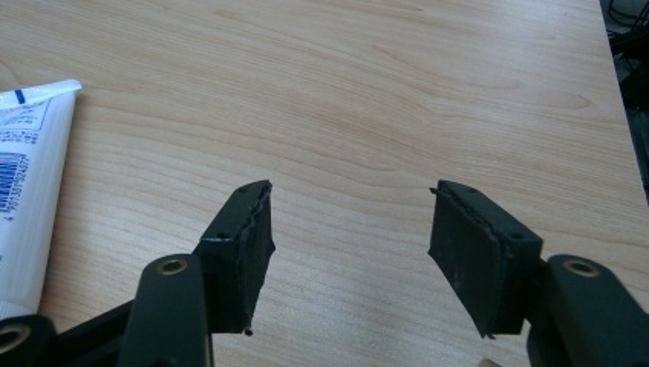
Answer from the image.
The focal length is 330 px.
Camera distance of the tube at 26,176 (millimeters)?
about 135 millimeters
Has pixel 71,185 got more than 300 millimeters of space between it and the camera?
no
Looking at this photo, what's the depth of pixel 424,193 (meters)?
about 0.167 meters
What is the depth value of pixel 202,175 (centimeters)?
about 16.7 centimeters
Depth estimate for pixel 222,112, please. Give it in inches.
about 7.4 inches
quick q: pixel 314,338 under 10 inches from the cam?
yes
